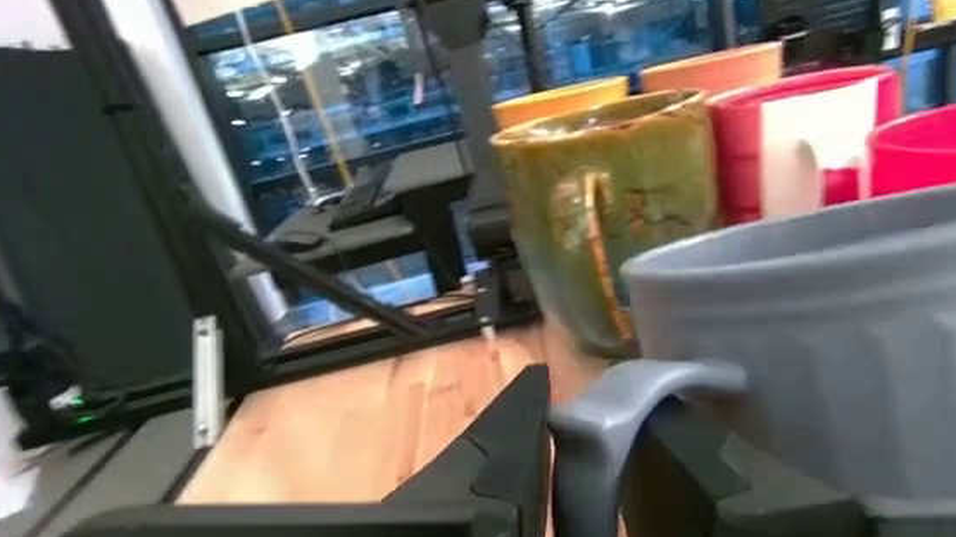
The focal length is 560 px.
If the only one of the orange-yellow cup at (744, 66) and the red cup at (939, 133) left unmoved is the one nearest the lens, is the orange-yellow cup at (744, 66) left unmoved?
no

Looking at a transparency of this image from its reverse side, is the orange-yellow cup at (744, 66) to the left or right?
left

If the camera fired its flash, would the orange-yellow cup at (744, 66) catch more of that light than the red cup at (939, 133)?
no

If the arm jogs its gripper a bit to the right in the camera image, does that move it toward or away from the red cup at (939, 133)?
toward

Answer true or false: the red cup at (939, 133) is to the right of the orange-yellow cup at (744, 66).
true

